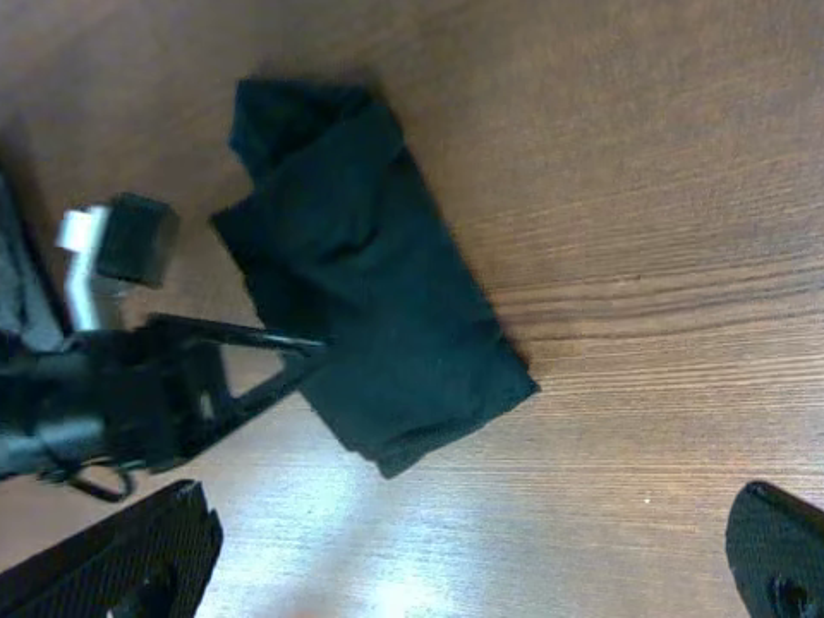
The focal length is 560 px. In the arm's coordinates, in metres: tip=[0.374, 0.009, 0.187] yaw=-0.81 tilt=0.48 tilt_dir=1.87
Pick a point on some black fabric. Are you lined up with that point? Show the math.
Black fabric: pixel (335, 234)
Going straight down, the gripper lands at: (646, 300)
Offset right in the picture ~ -0.170 m
Offset up in the picture ~ 0.026 m
Picture right, in the arm's axes = (cos(yaw), sin(yaw)) = (cos(-0.81), sin(-0.81)) = (0.689, -0.724)
Picture up, in the arm's axes = (-sin(yaw), cos(yaw)) = (0.724, 0.689)
Move = offset right * picture right + offset up * picture up = -0.170 * (0.689, -0.724) + 0.026 * (0.724, 0.689) = (-0.098, 0.141) m
Target = tip + move = (0.374, 0.009) + (-0.098, 0.141) = (0.276, 0.150) m
Length of the move = sqrt((-0.098)**2 + 0.141**2) = 0.172 m
Lined up (within 0.02 m)? 0.172 >= 0.02, so no
